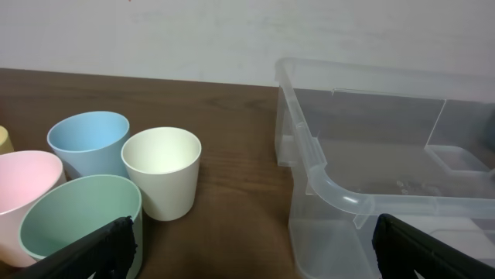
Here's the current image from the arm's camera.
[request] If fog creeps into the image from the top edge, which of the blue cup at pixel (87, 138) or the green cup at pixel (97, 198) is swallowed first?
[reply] the blue cup
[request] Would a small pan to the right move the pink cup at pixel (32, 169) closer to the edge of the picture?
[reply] yes
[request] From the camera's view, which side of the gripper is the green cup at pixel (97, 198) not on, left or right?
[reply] right
